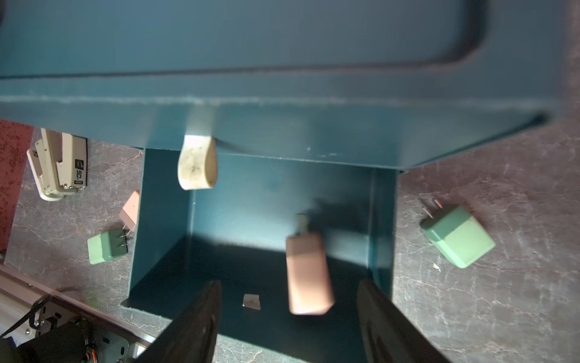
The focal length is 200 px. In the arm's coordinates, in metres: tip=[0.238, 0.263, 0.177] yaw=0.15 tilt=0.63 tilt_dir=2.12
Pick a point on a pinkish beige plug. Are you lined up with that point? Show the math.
Pinkish beige plug: at (311, 295)
Where the gripper would land if lowered vertically: (307, 262)
Offset right in the picture ≈ 0.003 m
Offset up in the picture ≈ -0.018 m
Picture right, in the arm's axes = (cos(yaw), sin(yaw)) = (cos(0.15), sin(0.15)) = (0.989, 0.149)
Picture up, in the arm's axes = (-sin(yaw), cos(yaw)) = (-0.149, 0.989)
Move = offset right × picture right + offset up × picture up = 0.003 × (0.989, 0.149) + (-0.018) × (-0.149, 0.989) = (0.006, -0.017) m
Goal = tip + move = (0.238, 0.263) + (0.006, -0.017) = (0.244, 0.246) m
Length of the move = √(0.006² + (-0.017)²) = 0.018 m
Lined up (within 0.02 m)? 0.018 < 0.02, so yes
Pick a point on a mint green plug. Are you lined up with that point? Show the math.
Mint green plug: at (454, 230)
Where the gripper would land if lowered vertically: (307, 262)
Offset right in the picture ≈ 0.128 m
Offset up in the picture ≈ 0.016 m
Picture right, in the arm's axes = (cos(yaw), sin(yaw)) = (cos(0.15), sin(0.15)) = (0.989, 0.149)
Picture up, in the arm's axes = (-sin(yaw), cos(yaw)) = (-0.149, 0.989)
Move = offset right × picture right + offset up × picture up = 0.128 × (0.989, 0.149) + 0.016 × (-0.149, 0.989) = (0.124, 0.035) m
Goal = tip + move = (0.238, 0.263) + (0.124, 0.035) = (0.362, 0.298) m
Length of the move = √(0.124² + 0.035²) = 0.129 m
Lined up (within 0.02 m)? 0.129 ≥ 0.02, so no
